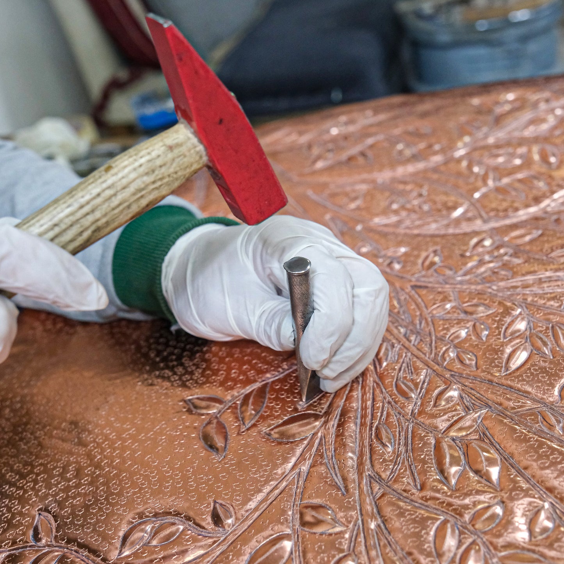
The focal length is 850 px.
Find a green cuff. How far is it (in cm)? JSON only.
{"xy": [151, 255], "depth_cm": 47.9}
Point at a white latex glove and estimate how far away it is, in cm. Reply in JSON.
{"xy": [259, 296], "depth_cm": 42.9}
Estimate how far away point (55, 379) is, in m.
0.457
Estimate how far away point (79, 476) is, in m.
0.402
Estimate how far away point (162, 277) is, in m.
0.472
